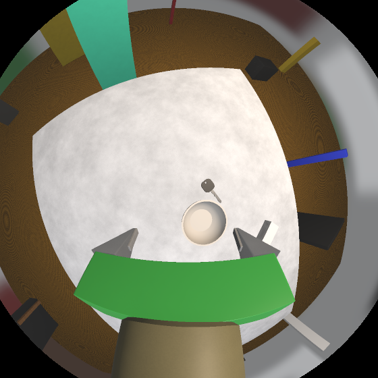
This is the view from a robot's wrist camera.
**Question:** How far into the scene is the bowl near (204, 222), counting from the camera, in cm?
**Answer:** 26.2 centimetres

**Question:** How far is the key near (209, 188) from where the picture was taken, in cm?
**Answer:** 26.6 centimetres

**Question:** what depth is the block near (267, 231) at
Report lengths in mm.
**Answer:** 270 millimetres

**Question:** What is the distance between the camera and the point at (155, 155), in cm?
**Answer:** 25.0 centimetres

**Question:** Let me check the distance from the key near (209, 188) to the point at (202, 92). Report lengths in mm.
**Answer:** 232 millimetres

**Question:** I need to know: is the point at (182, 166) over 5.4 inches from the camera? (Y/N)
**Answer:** Y

